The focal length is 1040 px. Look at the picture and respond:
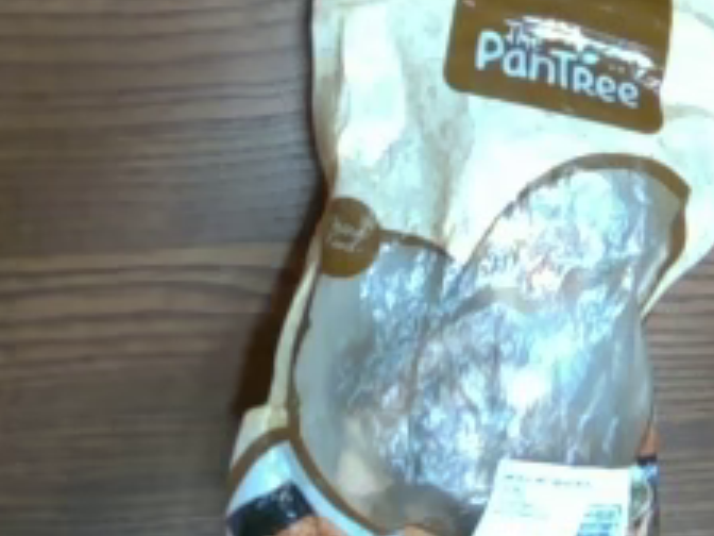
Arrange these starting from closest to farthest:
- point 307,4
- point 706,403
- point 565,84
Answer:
point 565,84
point 307,4
point 706,403

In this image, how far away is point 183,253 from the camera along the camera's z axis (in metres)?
0.337

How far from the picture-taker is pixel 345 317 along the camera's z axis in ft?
1.014

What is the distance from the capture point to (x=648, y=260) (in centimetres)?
31.6

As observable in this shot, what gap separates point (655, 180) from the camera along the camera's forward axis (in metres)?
0.311

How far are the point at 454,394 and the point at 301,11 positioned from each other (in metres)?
0.130

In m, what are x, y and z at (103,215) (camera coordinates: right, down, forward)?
(-0.079, -0.017, 0.333)

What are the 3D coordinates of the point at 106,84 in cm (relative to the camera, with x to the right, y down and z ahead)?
(-7.8, -5.8, 32.9)

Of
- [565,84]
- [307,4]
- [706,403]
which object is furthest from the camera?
[706,403]

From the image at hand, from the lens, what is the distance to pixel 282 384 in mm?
316

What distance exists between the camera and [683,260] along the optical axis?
32.5 centimetres

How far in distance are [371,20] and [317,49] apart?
20 millimetres

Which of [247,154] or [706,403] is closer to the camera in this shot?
[247,154]

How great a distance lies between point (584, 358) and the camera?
31.3 centimetres

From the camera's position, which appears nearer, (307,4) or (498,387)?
(498,387)

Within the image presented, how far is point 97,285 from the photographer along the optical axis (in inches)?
13.21

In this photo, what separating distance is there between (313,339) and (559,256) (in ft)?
0.252

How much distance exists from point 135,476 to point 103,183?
94mm

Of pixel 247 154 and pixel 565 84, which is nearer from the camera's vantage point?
pixel 565 84

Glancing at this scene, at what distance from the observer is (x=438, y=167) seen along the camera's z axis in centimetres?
30.7

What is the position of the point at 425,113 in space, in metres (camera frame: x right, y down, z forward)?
(0.021, -0.047, 0.309)

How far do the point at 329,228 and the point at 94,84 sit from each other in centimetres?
8.9

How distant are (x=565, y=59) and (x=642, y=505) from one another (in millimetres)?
142
